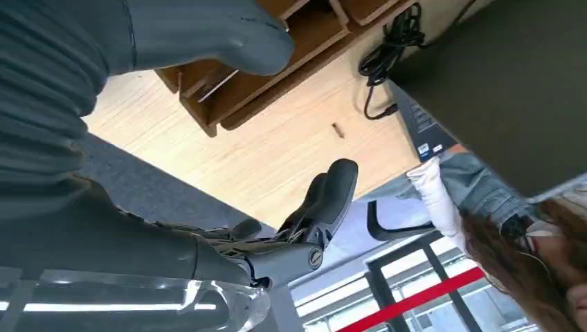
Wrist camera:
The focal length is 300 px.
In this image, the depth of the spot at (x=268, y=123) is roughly 0.385 m.
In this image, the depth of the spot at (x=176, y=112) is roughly 0.331 m.
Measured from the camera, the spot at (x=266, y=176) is 0.469 m away.
